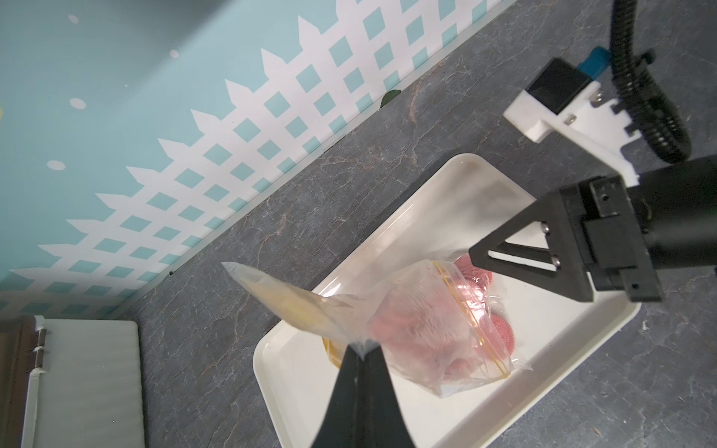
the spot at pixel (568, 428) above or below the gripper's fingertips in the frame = below
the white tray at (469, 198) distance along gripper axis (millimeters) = 236
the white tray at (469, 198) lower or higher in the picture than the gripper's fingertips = higher
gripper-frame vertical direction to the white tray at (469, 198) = down
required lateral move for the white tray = right
